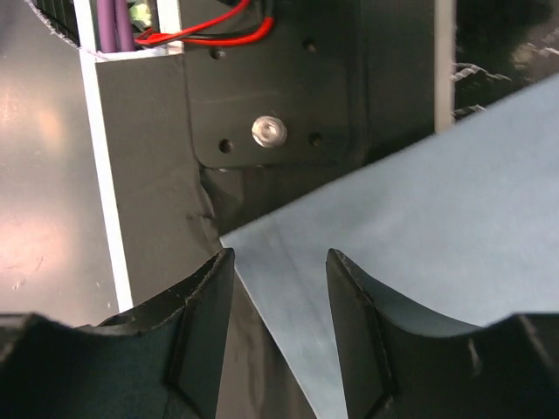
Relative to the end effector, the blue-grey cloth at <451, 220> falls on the right.
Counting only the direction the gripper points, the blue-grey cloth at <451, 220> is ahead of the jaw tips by 2.6 cm.
